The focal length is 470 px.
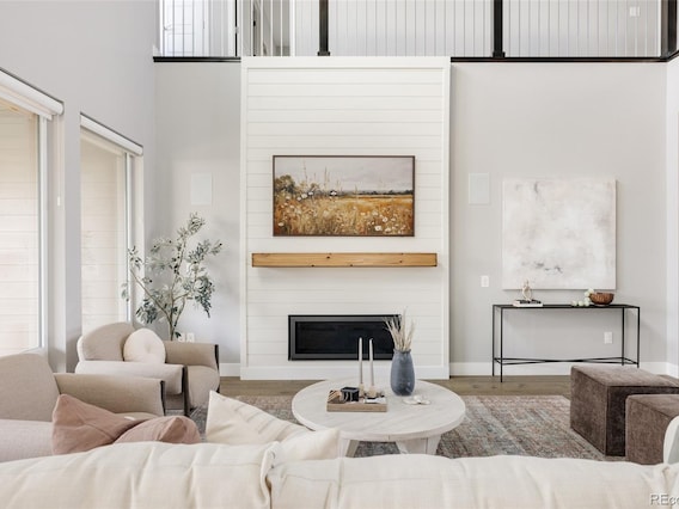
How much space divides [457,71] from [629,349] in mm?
3404

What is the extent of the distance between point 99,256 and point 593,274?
15.4 ft

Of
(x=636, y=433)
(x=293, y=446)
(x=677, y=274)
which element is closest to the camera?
(x=293, y=446)

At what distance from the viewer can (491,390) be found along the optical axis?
14.5 feet

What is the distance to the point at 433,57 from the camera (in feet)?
15.6

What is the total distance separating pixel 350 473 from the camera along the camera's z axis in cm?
94

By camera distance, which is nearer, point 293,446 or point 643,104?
point 293,446

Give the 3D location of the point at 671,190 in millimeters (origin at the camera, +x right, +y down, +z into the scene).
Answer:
(3416, -658, 4836)

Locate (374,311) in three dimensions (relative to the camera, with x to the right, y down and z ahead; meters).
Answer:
(0.36, 0.58, 4.82)

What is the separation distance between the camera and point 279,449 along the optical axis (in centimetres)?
107

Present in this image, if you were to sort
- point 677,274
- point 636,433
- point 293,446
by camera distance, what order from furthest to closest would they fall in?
point 677,274, point 636,433, point 293,446

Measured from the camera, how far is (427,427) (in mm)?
2439

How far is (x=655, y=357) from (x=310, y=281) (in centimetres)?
369

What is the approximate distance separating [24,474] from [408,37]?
219 inches

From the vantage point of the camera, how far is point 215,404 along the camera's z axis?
1.40 metres

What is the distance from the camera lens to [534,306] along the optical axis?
4.64 metres

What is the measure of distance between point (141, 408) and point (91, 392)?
0.27 metres

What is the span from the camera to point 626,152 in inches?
193

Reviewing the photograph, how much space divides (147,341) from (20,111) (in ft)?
5.55

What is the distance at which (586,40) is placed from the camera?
5.40m

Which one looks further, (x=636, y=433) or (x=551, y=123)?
(x=551, y=123)

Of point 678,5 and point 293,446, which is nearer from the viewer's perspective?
point 293,446

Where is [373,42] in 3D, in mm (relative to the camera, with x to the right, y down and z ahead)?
(395, -2458, 5477)
